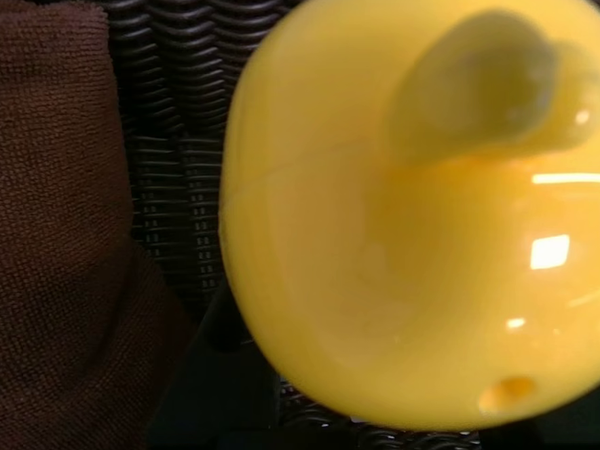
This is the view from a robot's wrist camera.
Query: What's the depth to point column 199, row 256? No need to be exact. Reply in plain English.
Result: The camera is 7 inches from point column 199, row 256.
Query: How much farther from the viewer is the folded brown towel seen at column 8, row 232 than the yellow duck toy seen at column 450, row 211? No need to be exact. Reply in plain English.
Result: By about 2 inches.
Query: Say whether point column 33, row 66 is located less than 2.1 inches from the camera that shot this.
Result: no
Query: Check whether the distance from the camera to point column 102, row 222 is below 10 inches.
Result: yes
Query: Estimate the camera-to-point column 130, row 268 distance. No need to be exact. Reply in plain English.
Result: Maybe 6 inches.
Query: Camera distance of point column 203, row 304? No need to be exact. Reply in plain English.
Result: Estimated at 7 inches.
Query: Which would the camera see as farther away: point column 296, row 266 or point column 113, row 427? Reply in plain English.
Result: Point column 113, row 427 is farther.
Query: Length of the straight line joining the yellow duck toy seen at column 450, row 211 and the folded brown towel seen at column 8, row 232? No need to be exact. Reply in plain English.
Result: Somewhere around 4 inches.
